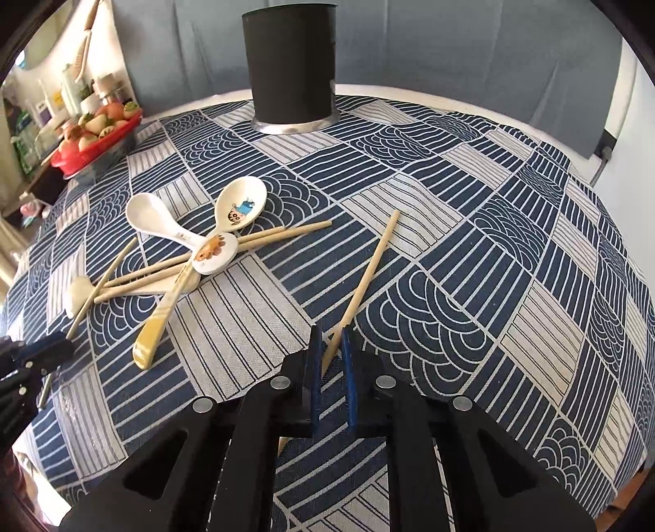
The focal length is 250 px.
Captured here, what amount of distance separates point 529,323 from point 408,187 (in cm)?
14.4

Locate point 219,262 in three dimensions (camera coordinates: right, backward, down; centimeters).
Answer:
(-5.9, -13.0, -0.5)

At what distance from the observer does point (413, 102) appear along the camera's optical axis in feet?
1.131

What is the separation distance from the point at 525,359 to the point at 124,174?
466 mm

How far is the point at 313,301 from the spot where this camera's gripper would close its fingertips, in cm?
2.5

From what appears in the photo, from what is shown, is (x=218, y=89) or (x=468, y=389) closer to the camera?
(x=468, y=389)

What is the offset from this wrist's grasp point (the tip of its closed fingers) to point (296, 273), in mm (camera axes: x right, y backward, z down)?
(-20, -23, -36)

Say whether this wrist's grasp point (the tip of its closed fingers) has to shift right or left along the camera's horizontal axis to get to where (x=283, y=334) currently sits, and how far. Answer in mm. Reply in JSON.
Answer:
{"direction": "left", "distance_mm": 24}

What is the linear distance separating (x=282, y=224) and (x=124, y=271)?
13.7 centimetres

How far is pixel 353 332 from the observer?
127mm

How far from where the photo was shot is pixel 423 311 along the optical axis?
136mm

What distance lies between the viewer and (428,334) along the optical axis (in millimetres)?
128

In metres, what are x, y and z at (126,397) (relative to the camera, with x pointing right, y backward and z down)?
(-0.123, -0.103, 0.077)

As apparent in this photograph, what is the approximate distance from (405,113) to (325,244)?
28.6 cm

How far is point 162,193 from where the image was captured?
208mm

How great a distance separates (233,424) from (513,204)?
0.909 feet

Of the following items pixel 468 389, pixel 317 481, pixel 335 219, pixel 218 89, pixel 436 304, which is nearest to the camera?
pixel 317 481

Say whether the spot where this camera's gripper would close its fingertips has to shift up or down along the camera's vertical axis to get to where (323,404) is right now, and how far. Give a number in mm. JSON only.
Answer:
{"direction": "down", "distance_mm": 27}

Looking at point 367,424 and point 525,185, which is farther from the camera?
point 525,185

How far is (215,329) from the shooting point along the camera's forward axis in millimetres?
132

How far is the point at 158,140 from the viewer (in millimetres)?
292

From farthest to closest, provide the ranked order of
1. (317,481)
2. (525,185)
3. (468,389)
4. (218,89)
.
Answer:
(218,89) > (525,185) > (468,389) > (317,481)

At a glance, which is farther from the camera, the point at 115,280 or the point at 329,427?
the point at 115,280

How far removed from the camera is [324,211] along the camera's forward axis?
18.2 cm

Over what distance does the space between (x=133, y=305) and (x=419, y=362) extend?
18.8 centimetres

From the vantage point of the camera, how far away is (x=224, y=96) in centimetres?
39.5

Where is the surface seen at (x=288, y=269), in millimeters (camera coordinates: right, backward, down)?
(-23, -154, -2)
